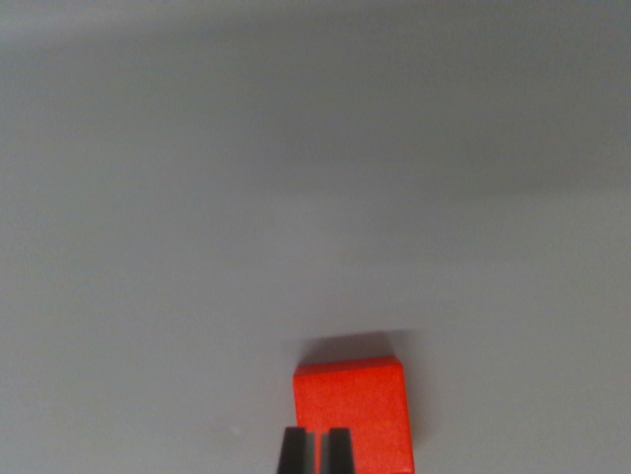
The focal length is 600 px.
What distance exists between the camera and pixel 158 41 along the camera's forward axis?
26.0 cm

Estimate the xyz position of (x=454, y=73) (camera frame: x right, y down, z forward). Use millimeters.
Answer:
(57, -73, 259)

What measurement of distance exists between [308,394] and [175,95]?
5.43 inches

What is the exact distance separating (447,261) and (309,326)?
66 mm

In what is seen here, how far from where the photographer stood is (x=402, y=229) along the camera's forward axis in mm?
259

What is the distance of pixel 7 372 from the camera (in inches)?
10.22

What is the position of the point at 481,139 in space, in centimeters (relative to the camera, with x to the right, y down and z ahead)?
(6.9, -4.4, 25.9)

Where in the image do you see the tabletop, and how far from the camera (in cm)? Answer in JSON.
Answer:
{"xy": [296, 197], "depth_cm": 25.9}

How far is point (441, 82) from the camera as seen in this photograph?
25.9 cm

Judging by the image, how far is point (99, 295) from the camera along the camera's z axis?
26.0 cm

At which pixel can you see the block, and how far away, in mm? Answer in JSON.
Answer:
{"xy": [352, 415], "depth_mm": 240}

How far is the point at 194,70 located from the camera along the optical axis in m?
0.260

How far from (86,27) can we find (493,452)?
0.823 feet

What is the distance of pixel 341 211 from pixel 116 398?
125 millimetres

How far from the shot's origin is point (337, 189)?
25.9 centimetres

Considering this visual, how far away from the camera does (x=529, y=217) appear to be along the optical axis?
0.258m
